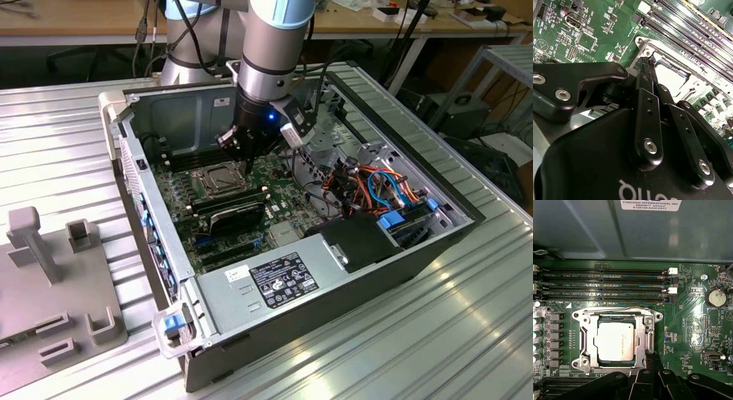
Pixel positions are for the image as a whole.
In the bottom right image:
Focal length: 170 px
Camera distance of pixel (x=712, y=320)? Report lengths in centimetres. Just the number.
18.7

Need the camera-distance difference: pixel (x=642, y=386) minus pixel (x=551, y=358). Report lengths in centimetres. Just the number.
-10.6

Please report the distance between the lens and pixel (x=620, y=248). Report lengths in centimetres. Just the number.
15.5

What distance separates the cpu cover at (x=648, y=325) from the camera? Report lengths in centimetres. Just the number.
18.4

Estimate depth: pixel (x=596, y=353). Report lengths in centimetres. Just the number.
18.4

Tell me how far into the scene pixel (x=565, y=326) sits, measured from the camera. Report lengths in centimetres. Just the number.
19.3

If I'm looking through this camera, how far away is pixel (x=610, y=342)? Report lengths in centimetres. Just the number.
18.3

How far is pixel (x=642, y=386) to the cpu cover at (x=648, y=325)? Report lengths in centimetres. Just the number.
10.0

